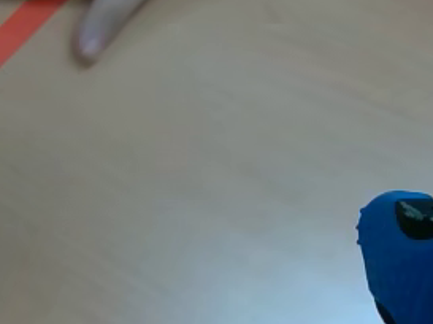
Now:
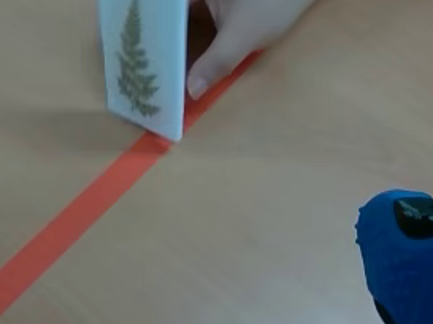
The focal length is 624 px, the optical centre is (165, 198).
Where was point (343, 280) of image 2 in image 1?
[230, 138]
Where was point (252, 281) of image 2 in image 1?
[136, 147]
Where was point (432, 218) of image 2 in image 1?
on the gripper
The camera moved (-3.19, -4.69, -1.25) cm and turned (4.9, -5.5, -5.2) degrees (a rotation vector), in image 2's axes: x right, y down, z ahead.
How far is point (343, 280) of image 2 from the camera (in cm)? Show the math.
Same point in image 1: (230, 138)
Lens distortion: small
Without the rotation = (230, 138) rotated by (-4.9, 5.5, 5.2) degrees = (294, 200)
Shift in y = 200 - 280 = -80 px
Pixels from centre = 200 - 198 = 2 px
Depth = (focal length × move down - pixels from centre × move ahead) / shift = (624 × (-4.69) - 2 × (-1.25)) / (-80) = (-2926.56 - (-2.5)) / (-80) = -2924.06 / (-80) = 36.6 cm
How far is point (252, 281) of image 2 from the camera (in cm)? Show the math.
Same point in image 1: (136, 147)
Lens distortion: small
Without the rotation = (136, 147) rotated by (-4.9, 5.5, 5.2) degrees = (198, 201)
Shift in y = 201 - 281 = -80 px
Pixels from centre = 201 - 198 = 3 px
Depth = (focal length × move down - pixels from centre × move ahead) / shift = (624 × (-4.69) - 3 × (-1.25)) / (-80) = (-2926.56 - (-3.75)) / (-80) = -2922.81 / (-80) = 36.5 cm
